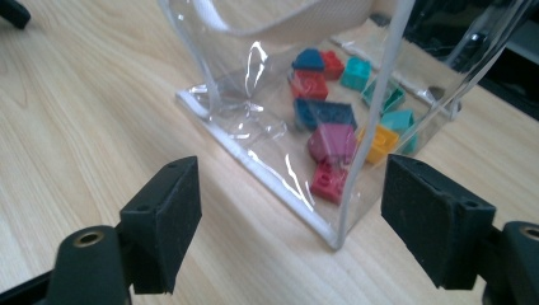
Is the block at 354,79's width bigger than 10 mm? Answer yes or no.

Yes.

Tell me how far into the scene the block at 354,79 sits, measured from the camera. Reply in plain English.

It's about 320 mm away.

